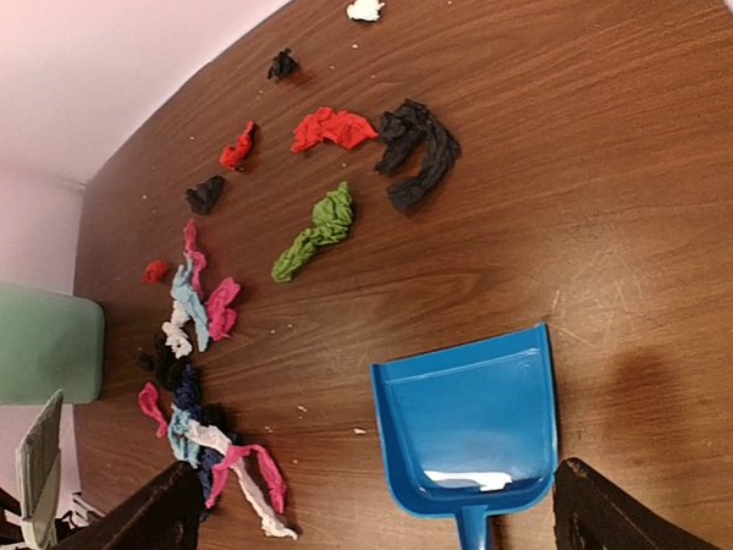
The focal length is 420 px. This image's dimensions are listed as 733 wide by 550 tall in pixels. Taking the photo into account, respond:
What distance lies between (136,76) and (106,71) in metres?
0.06

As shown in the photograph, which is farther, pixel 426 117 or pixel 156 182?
pixel 156 182

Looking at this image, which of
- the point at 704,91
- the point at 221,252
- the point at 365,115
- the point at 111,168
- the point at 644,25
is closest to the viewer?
the point at 704,91

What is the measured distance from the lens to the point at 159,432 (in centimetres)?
44.9

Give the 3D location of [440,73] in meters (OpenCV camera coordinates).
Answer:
(0.061, -0.168, 0.316)

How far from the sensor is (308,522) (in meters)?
0.32

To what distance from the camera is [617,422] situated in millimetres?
206

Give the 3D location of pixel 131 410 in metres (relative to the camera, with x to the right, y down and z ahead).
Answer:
(-0.344, 0.198, 0.520)

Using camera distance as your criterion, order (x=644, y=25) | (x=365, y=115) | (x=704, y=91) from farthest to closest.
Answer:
(x=365, y=115) > (x=644, y=25) > (x=704, y=91)

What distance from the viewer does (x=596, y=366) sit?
0.722 ft

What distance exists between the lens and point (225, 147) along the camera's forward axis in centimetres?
47.1

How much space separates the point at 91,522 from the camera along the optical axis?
599 millimetres

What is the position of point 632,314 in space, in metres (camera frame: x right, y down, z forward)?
(0.159, 0.024, 0.212)

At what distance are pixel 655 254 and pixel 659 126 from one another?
0.287ft

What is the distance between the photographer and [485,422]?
251 millimetres

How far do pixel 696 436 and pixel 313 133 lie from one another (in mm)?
390

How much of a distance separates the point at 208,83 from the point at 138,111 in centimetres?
23.6

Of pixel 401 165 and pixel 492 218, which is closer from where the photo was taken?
pixel 492 218

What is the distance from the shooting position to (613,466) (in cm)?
20.1

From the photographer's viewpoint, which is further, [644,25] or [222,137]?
[222,137]

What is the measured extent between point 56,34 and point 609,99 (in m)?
0.73

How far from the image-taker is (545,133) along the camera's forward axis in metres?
0.26

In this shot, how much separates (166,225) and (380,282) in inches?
14.21
